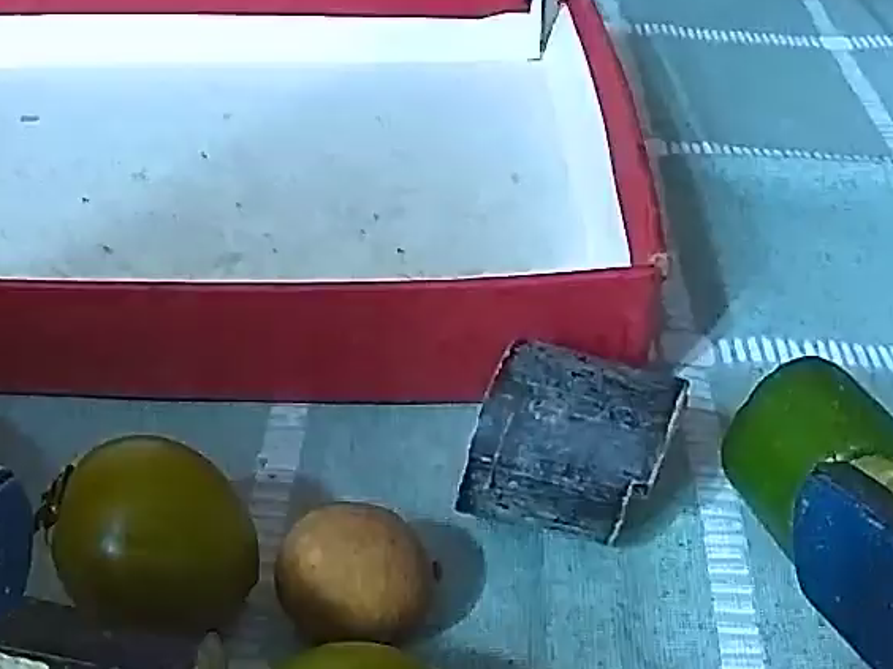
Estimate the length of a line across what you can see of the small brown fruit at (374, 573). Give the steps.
Physical size: about 2.7 cm
Opposite edges: (274, 573), (437, 573)
Size in pixels = 437 - 274 = 163 px
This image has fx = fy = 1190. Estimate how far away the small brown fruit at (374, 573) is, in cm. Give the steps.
Depth = focal length * physical size / size in pixels = 1190 * 2.7 / 163 = 19.7 cm
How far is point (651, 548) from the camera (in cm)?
21.5
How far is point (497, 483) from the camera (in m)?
0.204
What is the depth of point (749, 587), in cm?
20.6
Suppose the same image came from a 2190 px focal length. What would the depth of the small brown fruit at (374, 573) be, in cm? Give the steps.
Depth = focal length * physical size / size in pixels = 2190 * 2.7 / 163 = 36.3 cm
